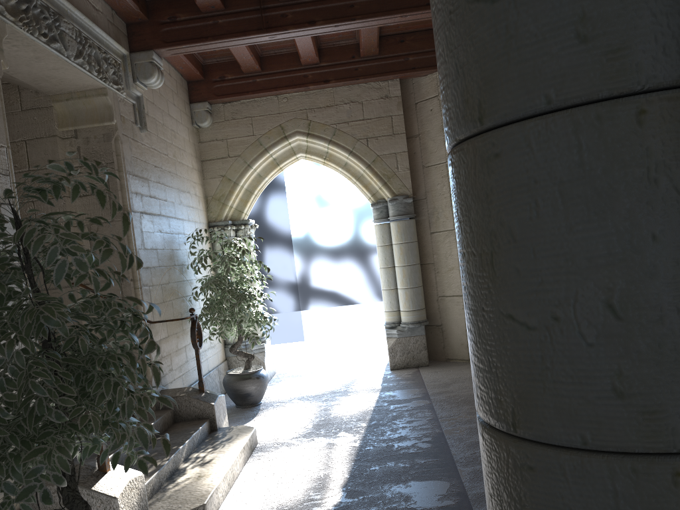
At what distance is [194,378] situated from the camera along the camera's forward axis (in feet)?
16.6

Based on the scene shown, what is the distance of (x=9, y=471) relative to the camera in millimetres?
1648

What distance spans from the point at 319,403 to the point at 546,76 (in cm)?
479

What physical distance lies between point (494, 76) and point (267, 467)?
11.3ft

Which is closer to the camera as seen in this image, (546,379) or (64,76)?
(546,379)

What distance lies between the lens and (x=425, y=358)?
6.03m

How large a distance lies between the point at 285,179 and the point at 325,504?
561 cm

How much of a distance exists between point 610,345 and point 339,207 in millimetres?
7586

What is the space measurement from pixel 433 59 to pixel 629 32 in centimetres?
584

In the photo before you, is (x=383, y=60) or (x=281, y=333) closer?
(x=383, y=60)

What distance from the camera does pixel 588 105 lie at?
380mm

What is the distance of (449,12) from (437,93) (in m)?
5.75

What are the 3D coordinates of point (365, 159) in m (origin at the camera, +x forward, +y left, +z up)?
(6.00, -0.26, 1.25)

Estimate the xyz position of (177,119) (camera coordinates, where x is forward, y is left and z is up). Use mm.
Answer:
(5451, 1505, 1506)

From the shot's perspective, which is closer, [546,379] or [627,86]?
[627,86]

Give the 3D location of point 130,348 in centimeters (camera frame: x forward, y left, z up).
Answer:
(217, 77, -25)

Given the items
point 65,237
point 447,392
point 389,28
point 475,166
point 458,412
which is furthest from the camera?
point 389,28

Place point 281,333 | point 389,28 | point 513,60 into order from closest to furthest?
1. point 513,60
2. point 389,28
3. point 281,333

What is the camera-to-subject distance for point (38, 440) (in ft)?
5.41

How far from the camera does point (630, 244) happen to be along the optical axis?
1.23 ft

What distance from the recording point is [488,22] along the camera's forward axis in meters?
0.42

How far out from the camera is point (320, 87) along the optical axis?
19.4 ft

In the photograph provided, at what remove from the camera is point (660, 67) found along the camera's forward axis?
365 millimetres
